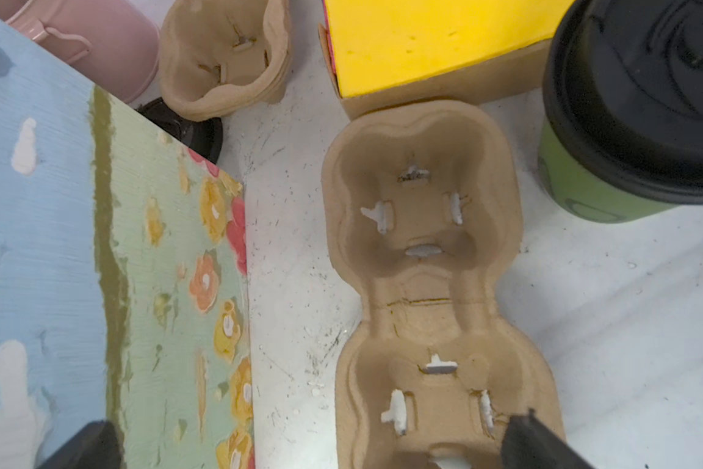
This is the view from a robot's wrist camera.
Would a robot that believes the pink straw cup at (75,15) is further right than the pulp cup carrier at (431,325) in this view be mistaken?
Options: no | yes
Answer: yes
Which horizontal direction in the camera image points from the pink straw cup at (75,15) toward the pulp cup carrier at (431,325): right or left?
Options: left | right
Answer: right
